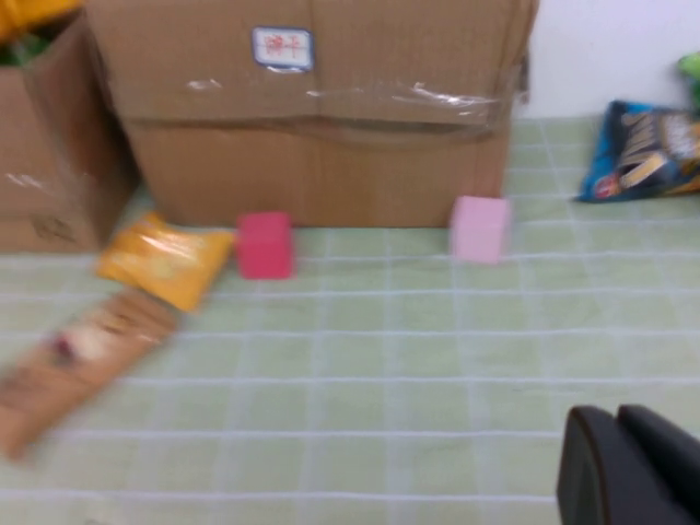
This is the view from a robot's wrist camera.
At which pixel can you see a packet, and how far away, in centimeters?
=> column 165, row 261, 50.2 cm
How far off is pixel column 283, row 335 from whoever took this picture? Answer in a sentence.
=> Looking through the camera, pixel column 283, row 335 is about 47.0 cm away.
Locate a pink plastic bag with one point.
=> I don't see any pink plastic bag in this image.
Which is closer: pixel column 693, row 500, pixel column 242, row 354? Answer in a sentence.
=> Measured from the camera, the closer of pixel column 693, row 500 and pixel column 242, row 354 is pixel column 693, row 500.
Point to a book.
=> This photo doesn't show any book.
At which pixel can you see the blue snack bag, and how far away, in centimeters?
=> column 645, row 149, 56.4 cm
